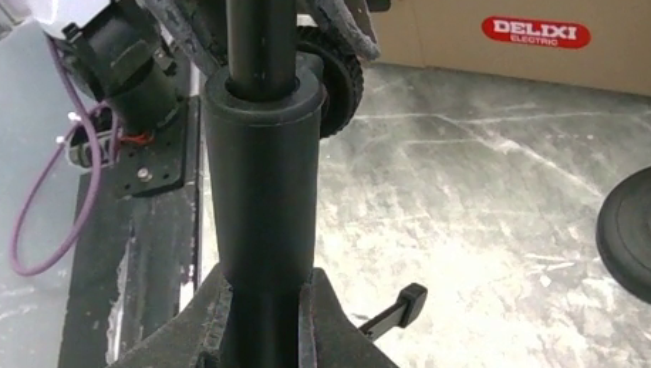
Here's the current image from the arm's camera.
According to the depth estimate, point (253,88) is 9.3 centimeters from the camera.
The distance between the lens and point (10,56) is 78.7 centimeters.
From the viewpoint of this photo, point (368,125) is 55.0 centimeters away.
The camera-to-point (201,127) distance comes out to 61.4 centimeters.
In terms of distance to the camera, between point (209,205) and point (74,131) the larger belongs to point (74,131).
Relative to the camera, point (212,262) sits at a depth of 50.8 centimeters.
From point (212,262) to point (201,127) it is 16.5 centimeters.
